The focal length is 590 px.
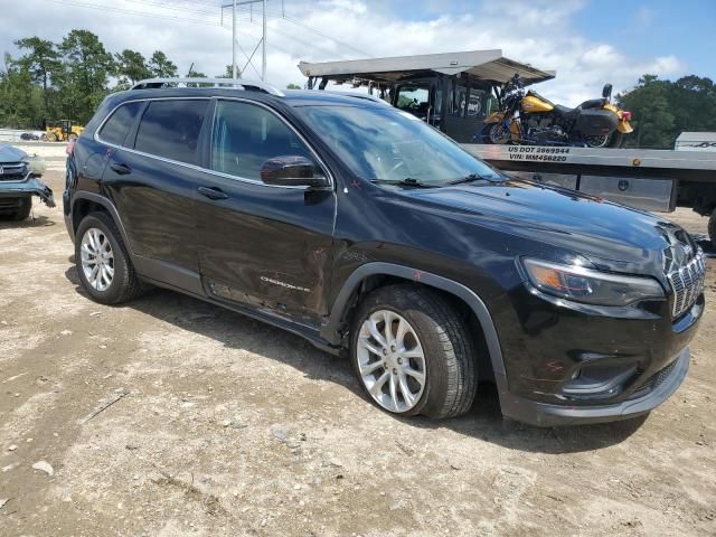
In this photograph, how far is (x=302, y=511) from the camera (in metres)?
2.44

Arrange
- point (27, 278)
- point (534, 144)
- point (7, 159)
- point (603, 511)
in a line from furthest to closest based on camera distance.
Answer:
point (534, 144), point (7, 159), point (27, 278), point (603, 511)

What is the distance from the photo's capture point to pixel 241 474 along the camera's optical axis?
2674mm

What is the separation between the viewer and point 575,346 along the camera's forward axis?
2631 mm

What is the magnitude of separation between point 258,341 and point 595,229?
8.02 ft

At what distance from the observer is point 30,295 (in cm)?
523

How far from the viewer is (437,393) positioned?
2980 millimetres

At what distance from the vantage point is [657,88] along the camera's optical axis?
63531 millimetres

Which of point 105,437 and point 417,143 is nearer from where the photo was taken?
point 105,437

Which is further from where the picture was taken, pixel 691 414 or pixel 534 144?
pixel 534 144

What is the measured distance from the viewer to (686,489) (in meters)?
2.70

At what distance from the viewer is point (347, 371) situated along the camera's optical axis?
12.5ft

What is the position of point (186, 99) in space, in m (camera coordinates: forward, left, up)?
(4.27, 1.25, 1.24)

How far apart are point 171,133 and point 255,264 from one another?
1.34m

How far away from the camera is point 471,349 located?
2957mm

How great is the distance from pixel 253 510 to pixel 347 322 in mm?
1239

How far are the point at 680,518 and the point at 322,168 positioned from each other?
2461 millimetres

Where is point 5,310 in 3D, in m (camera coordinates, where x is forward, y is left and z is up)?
(4.83, 2.91, -0.35)

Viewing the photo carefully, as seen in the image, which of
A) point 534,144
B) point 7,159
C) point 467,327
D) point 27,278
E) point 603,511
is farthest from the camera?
point 534,144

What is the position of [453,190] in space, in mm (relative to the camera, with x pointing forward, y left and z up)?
(3359, -549, 446)

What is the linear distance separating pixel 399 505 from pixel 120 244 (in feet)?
10.6

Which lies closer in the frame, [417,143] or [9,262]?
[417,143]

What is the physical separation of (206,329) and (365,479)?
2234 millimetres
